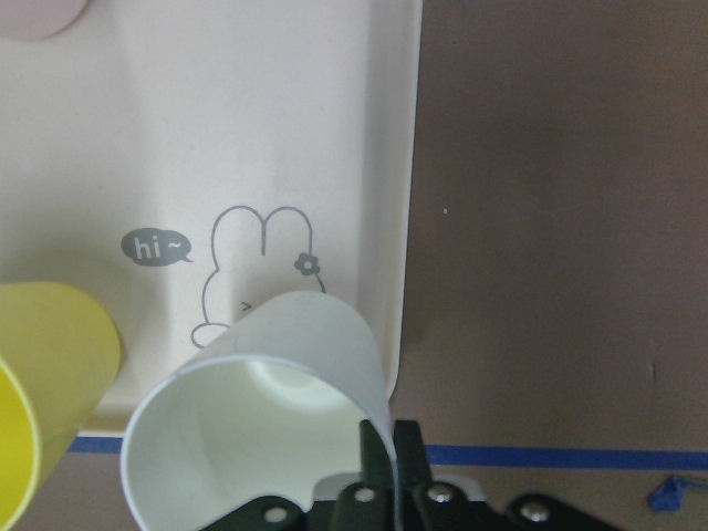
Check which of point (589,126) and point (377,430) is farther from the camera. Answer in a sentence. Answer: Of point (589,126) and point (377,430), the more remote from the camera is point (589,126).
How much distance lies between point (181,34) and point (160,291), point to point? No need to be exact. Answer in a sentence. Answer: Measured in 3D, the distance from point (181,34) to point (160,291) is 12 cm.
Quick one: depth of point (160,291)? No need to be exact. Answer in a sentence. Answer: From the look of it, point (160,291) is 24 cm from the camera.
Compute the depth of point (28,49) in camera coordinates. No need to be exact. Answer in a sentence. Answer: The distance between the lens and point (28,49) is 22 cm.
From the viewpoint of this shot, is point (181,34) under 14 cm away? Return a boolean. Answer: false
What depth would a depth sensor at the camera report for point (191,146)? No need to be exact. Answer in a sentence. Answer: Point (191,146) is at a depth of 23 cm.
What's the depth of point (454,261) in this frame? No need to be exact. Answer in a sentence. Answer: Measured from the camera, point (454,261) is 25 cm away.
